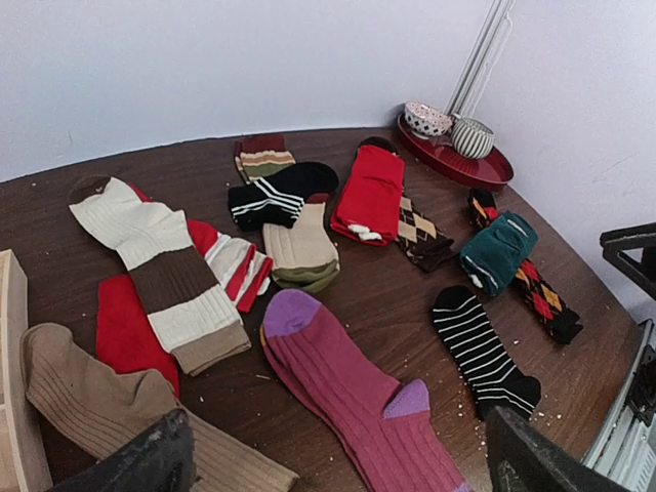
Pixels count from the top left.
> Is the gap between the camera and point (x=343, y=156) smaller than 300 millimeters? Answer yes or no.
No
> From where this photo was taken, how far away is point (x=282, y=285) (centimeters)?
Approx. 36.2 centimeters
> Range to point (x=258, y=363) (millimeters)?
Approx. 306 millimeters
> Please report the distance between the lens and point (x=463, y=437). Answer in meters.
Approx. 0.300 meters
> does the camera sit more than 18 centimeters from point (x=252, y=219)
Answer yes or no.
Yes
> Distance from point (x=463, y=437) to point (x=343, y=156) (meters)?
Approx. 0.485 meters
